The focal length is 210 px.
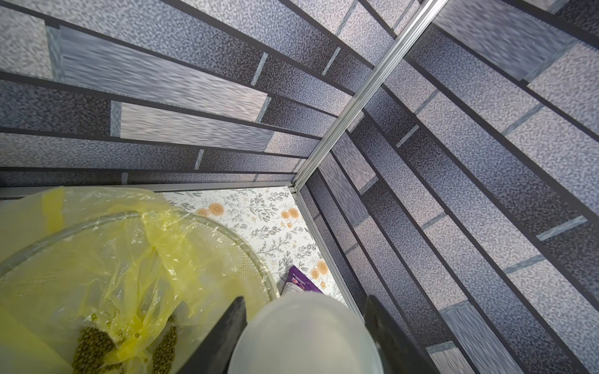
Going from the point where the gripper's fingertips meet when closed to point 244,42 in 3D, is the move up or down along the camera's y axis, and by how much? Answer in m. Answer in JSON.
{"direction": "up", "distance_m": 0.309}

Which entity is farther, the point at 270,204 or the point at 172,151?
the point at 270,204

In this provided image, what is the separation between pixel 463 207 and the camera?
48.9 centimetres

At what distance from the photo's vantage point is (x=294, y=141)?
70.4 cm

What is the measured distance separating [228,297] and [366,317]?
23.1 cm

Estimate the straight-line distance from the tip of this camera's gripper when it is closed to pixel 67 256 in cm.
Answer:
21.7

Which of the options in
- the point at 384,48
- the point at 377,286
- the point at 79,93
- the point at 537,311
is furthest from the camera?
the point at 377,286

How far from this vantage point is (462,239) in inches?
19.41

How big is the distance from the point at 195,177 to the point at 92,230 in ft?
1.470

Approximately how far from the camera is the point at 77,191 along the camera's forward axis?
0.189 meters

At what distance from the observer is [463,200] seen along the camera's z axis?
0.489m

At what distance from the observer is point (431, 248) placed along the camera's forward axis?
0.540 metres

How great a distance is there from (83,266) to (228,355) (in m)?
0.218

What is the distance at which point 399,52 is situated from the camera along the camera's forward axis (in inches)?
22.50

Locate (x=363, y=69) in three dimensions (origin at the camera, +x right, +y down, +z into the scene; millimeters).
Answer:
(175, -313, 605)

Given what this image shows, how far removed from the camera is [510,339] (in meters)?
0.439

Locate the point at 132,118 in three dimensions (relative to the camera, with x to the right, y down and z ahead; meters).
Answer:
(-0.333, -0.124, 0.412)

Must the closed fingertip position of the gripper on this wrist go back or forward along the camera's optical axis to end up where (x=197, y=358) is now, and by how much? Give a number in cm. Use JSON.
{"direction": "back", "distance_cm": 3.3}

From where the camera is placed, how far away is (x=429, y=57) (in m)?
0.536

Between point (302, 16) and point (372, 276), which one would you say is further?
point (372, 276)

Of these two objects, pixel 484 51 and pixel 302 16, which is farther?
pixel 484 51

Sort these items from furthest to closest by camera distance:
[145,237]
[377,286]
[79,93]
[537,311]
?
[377,286] → [537,311] → [79,93] → [145,237]

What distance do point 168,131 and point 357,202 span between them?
1.823ft

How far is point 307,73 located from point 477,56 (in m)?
0.379

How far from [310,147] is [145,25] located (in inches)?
21.00

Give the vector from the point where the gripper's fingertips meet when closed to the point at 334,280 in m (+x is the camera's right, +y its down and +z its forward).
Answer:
(0.104, 0.235, 0.585)

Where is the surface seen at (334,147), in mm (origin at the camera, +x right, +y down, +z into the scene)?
(116, -128, 758)
